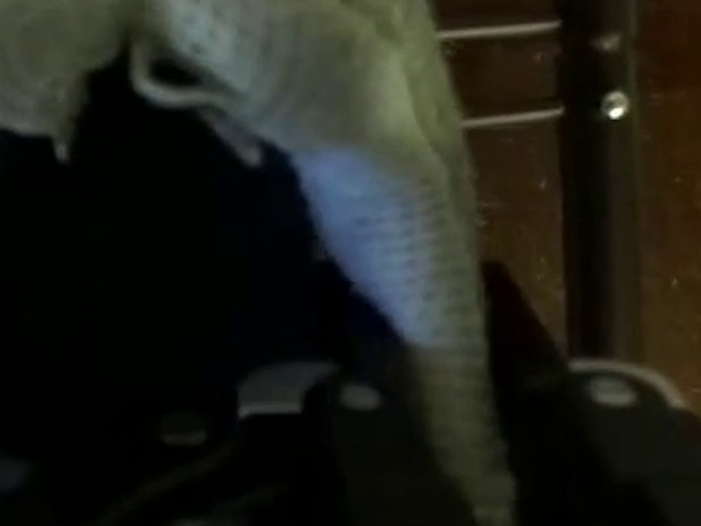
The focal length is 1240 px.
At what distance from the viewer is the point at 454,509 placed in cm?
10.4

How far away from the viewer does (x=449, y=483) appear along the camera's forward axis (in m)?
0.108

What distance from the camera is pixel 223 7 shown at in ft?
0.364

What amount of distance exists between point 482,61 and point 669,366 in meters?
0.166

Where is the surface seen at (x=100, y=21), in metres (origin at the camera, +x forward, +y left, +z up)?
(0.110, 0.023, 0.022)

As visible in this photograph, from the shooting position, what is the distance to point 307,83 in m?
0.119

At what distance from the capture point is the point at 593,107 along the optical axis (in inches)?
9.01

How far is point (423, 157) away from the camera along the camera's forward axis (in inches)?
5.08

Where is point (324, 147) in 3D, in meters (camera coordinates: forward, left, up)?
(0.125, 0.003, 0.012)

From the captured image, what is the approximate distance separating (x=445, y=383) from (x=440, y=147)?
2.7cm

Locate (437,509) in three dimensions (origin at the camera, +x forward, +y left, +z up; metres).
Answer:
(0.104, -0.007, -0.020)

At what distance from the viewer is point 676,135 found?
22.40 inches

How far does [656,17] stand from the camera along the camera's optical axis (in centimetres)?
55.6

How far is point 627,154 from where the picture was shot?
0.231 m

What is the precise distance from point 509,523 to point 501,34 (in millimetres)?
420
